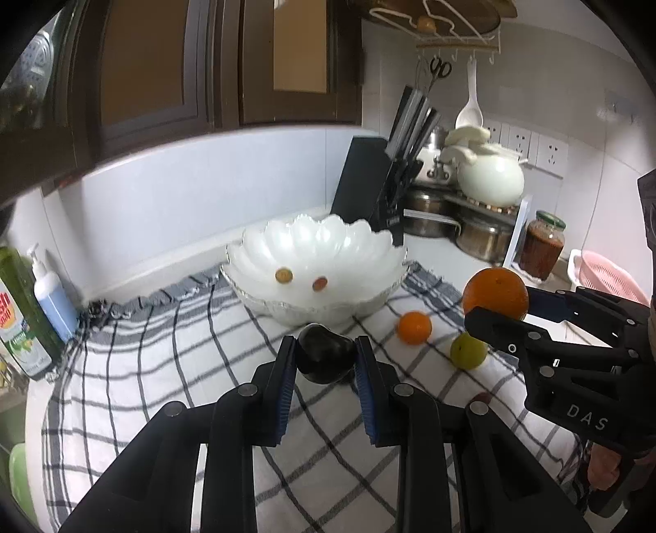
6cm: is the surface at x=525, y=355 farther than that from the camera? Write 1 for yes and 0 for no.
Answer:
1
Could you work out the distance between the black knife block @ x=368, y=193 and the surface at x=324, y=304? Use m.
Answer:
0.231m
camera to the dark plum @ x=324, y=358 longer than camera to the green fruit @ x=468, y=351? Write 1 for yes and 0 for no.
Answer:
0
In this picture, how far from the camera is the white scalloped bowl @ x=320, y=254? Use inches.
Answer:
19.1in
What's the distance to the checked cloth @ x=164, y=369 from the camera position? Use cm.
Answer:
26.5cm
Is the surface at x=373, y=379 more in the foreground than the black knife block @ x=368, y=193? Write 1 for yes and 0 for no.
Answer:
1
